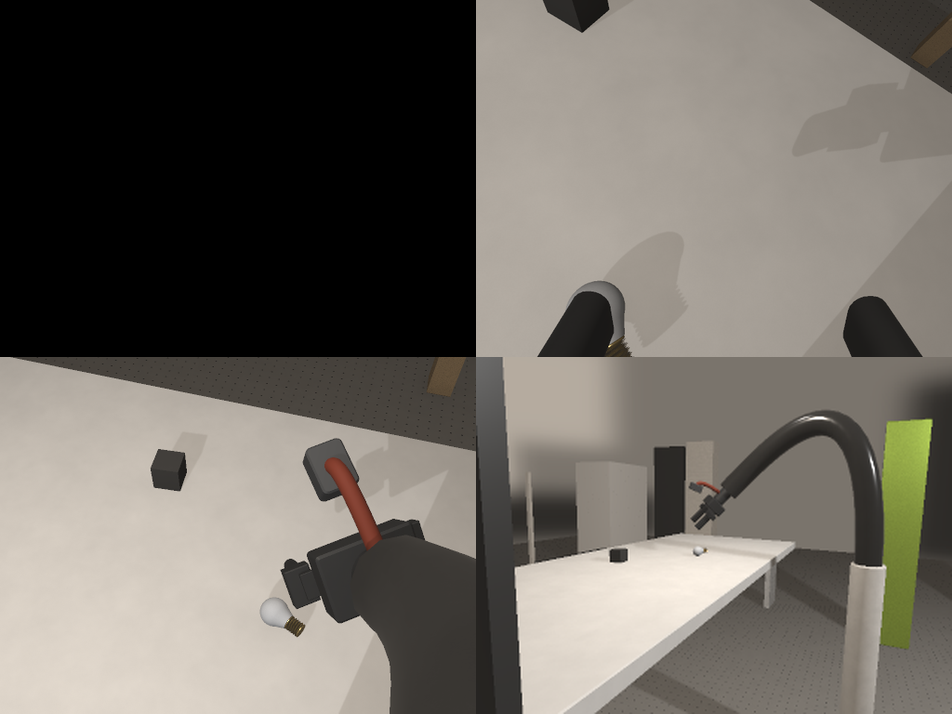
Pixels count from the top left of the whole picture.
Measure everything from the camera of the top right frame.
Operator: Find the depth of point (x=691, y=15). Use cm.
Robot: 28.8 cm
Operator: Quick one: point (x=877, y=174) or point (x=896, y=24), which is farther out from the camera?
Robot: point (x=896, y=24)
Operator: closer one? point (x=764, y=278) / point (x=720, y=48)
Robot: point (x=764, y=278)
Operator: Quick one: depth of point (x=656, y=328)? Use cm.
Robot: 18.6 cm
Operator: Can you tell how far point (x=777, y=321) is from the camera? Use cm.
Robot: 19.9 cm
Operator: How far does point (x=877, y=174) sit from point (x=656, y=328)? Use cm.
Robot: 21.2 cm
